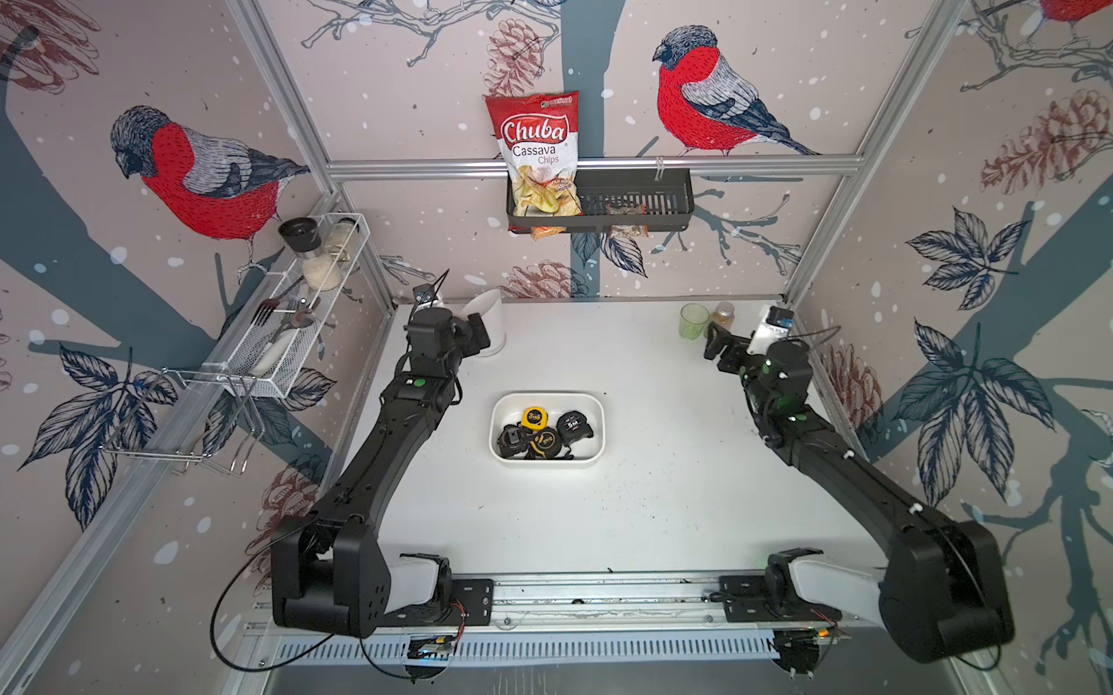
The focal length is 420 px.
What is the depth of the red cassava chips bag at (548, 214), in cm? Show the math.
Opposite edges: (515, 215), (581, 212)
Physical size: about 13.9 cm
Apparent size = sqrt((581 - 515)^2 + (215 - 212)^2) = 66 px
Distance = focal length * physical size / apparent size = 420 * 13.9 / 66 = 88.5 cm
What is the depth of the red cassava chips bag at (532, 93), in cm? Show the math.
Opposite edges: (486, 94), (578, 92)
Physical size: about 19.1 cm
Apparent size = sqrt((578 - 486)^2 + (94 - 92)^2) = 92 px
Distance = focal length * physical size / apparent size = 420 * 19.1 / 92 = 87.2 cm
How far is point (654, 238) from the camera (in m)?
1.159
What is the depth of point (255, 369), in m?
0.675
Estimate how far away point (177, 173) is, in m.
0.626
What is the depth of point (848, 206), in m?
1.014
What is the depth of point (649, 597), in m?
0.760
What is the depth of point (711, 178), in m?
1.029
